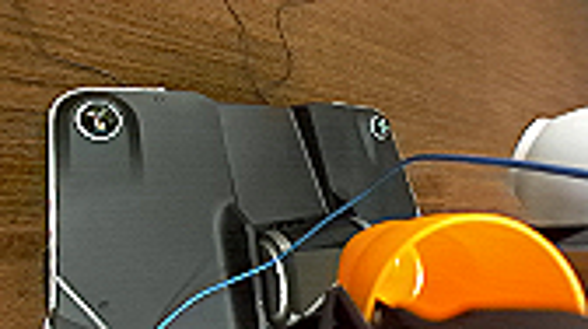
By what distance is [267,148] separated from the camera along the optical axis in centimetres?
59.8

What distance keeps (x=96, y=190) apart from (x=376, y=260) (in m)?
0.378

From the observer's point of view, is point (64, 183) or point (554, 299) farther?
point (64, 183)

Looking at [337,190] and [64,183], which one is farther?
[337,190]

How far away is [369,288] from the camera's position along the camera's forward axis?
0.147 metres

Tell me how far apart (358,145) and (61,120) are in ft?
1.672

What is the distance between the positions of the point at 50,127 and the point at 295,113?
0.412 metres

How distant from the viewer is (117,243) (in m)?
0.392

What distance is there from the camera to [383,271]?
0.145 meters

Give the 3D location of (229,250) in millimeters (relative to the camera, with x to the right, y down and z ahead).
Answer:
(-89, 118, 438)

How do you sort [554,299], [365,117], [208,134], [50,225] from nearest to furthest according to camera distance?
[554,299] → [50,225] → [208,134] → [365,117]

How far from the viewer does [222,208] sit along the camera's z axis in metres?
0.457

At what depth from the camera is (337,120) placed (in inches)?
26.17

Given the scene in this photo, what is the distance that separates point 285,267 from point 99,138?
293 millimetres

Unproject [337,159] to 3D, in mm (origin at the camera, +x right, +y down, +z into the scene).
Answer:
(87, -10, 627)

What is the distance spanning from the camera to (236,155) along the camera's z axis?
0.550 meters

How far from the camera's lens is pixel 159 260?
404mm
